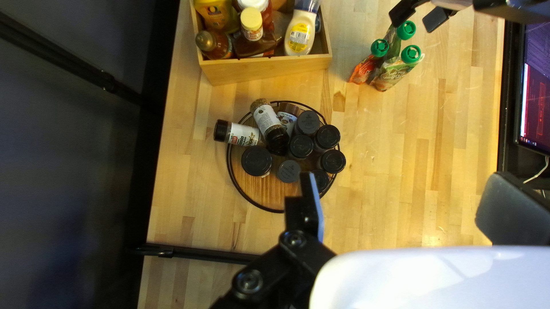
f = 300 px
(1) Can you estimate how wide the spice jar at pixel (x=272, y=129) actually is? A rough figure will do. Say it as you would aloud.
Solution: Forty-two millimetres.
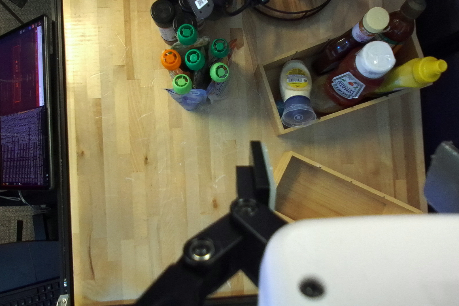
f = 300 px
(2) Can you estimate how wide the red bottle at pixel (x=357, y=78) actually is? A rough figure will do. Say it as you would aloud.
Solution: Seventy-one millimetres.
